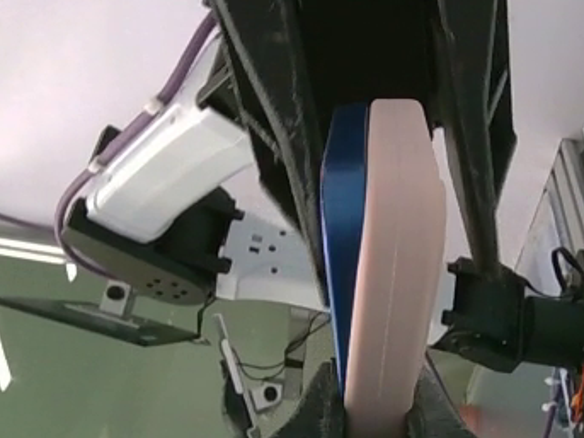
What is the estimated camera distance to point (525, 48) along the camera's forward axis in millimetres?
748

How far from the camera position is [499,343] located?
1.804 ft

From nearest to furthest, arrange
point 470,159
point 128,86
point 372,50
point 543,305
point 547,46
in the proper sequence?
point 470,159 < point 372,50 < point 543,305 < point 547,46 < point 128,86

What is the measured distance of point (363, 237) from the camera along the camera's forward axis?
0.100 metres

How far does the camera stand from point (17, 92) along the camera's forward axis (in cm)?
90.8

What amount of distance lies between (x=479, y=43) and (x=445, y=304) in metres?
0.407

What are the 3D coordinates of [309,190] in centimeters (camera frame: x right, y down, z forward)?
(0.5, -0.7, 17.2)

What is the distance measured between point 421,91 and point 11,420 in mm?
1356

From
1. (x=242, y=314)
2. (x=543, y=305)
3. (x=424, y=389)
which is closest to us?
(x=424, y=389)

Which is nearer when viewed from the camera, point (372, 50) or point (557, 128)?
point (372, 50)

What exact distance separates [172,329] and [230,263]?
49.8 centimetres

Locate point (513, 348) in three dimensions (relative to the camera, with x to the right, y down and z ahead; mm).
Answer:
(192, 111, 552)

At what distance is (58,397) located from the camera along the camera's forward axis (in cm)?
133.4

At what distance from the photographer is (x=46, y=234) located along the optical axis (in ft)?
3.376

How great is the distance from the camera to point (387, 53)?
202 mm

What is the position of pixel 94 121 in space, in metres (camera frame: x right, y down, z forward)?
(-0.248, -0.121, 0.910)

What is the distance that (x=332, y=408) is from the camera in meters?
0.106

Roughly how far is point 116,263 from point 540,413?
465mm

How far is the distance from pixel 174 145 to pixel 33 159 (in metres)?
0.618

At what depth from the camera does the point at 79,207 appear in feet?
1.638

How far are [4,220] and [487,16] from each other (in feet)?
3.233

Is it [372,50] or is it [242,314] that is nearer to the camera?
[372,50]

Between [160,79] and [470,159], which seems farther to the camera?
[160,79]
